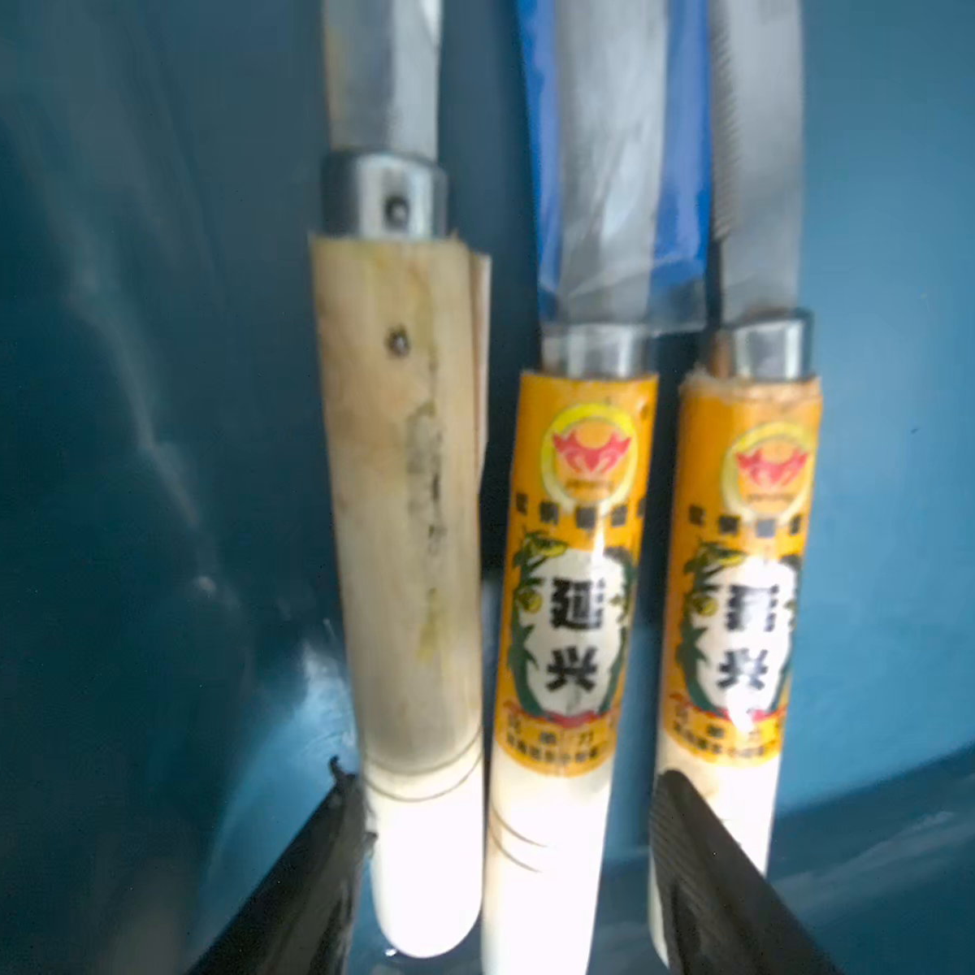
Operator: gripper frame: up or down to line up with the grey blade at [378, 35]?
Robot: Move the gripper up.
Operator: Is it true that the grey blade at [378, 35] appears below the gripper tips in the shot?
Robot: No.
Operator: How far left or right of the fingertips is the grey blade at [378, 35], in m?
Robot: 0.016m left.
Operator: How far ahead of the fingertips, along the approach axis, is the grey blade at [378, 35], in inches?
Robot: It's 0.7in.
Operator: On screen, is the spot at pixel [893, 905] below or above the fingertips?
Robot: In the shot, the spot at pixel [893, 905] is below the fingertips.
